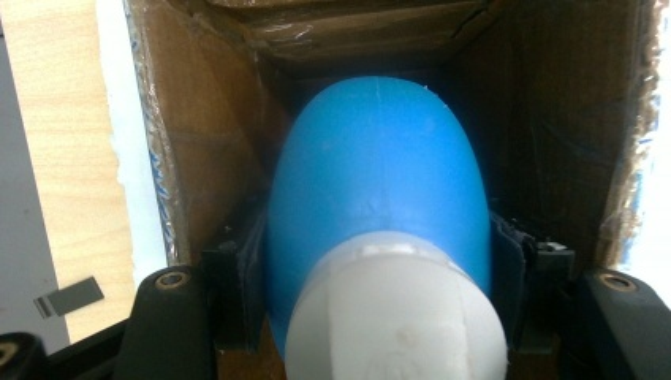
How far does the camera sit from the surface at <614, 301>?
6.1 cm
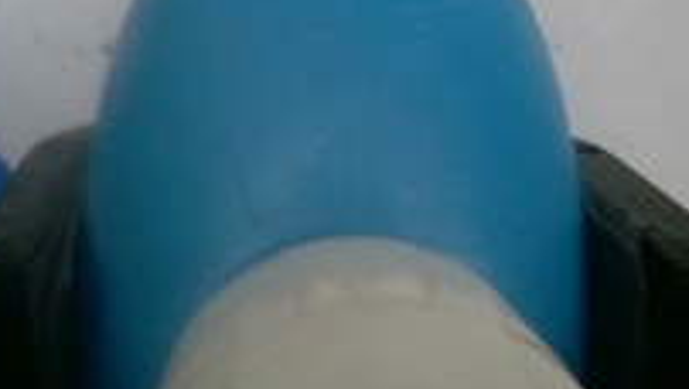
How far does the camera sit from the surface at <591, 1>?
34.7 cm
